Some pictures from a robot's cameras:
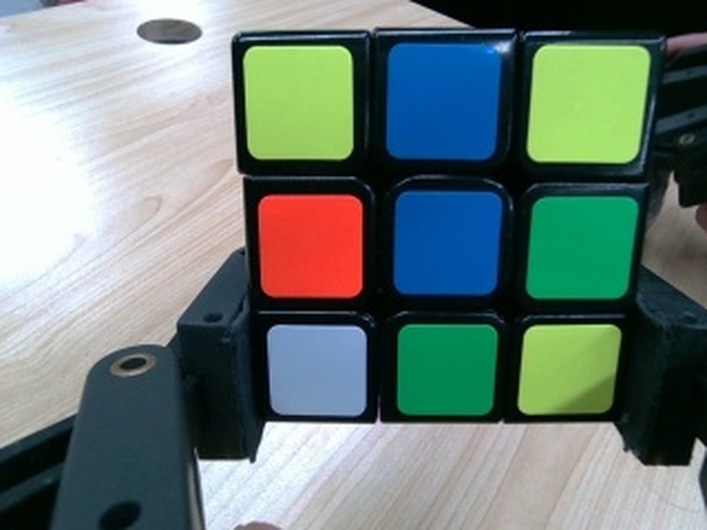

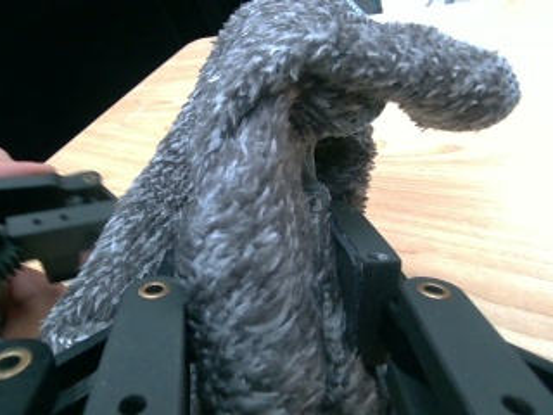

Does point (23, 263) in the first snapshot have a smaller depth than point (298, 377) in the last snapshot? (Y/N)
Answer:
N
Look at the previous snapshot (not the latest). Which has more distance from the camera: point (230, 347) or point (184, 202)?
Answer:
point (184, 202)
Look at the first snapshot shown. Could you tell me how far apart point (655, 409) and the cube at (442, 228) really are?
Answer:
about 0.044 m
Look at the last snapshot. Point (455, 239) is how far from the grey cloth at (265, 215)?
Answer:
about 0.177 m
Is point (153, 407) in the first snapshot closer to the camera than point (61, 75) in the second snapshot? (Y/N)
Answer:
Y
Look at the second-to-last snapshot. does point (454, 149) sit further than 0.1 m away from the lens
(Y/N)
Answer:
N
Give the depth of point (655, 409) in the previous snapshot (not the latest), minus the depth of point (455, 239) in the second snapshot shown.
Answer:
-0.144 m
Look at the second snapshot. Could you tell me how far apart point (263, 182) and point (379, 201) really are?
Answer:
about 0.194 m
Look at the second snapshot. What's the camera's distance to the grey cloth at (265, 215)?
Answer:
about 0.071 m
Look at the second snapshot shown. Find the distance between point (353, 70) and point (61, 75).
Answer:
about 1.096 m
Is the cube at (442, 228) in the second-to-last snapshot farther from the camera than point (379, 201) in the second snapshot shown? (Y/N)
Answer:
N
